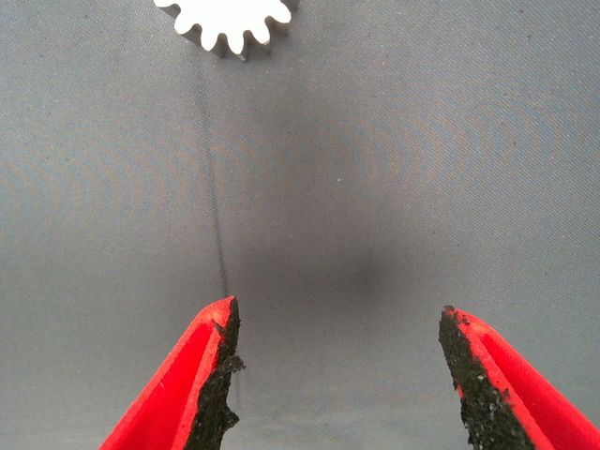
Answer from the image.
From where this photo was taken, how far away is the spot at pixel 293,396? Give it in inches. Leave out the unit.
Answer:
8.8
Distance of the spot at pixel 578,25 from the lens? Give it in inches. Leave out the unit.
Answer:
6.3
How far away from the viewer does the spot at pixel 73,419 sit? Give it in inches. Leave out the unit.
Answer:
8.6
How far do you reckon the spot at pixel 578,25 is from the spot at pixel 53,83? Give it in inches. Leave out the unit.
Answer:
9.0
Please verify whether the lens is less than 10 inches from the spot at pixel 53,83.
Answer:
yep
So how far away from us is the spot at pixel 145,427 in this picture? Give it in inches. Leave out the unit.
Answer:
2.5
